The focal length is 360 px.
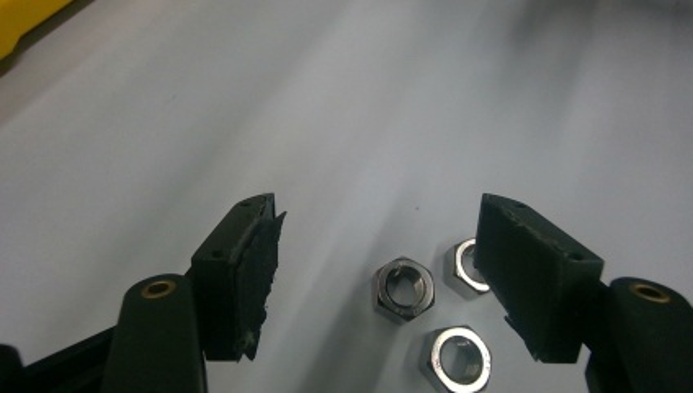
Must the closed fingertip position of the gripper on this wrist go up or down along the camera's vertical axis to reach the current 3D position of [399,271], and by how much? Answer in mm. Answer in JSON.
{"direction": "down", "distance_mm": 21}

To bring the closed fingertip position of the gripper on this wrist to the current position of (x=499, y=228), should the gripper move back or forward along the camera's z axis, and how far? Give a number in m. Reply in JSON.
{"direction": "back", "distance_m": 0.022}

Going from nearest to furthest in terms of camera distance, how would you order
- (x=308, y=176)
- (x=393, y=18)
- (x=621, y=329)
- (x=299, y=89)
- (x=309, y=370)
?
1. (x=621, y=329)
2. (x=309, y=370)
3. (x=308, y=176)
4. (x=299, y=89)
5. (x=393, y=18)

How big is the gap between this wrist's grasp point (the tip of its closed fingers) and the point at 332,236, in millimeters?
38

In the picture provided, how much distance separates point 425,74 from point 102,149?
0.534 feet

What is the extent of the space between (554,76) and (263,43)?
0.166 m

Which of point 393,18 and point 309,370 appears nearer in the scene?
point 309,370

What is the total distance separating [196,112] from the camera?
0.554 ft

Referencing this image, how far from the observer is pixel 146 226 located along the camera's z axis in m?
0.142

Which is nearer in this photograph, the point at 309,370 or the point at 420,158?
the point at 309,370

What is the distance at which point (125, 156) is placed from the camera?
0.155 m

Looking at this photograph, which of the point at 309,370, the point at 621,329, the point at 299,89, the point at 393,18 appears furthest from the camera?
the point at 393,18

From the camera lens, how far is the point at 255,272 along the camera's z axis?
80mm

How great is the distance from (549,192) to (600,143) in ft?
0.157

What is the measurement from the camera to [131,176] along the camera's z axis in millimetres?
151

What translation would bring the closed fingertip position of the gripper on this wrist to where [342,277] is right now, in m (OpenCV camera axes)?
(-0.011, 0.024, 0.027)

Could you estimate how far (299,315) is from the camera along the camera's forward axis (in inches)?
5.21

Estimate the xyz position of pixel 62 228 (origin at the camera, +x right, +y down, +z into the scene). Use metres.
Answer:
(-0.112, 0.012, 0.138)

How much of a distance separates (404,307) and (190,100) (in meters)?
0.137

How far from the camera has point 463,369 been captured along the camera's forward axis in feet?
0.416

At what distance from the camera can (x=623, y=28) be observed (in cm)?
23.0

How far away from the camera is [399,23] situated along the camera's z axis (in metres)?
0.211

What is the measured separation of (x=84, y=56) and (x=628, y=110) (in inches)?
11.49

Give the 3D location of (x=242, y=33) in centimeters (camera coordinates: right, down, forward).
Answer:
(-5.8, -9.0, 19.5)

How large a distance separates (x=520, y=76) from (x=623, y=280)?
6.48 inches

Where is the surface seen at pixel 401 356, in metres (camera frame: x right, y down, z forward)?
(0.020, 0.058, 0.129)

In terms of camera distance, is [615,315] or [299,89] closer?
[615,315]
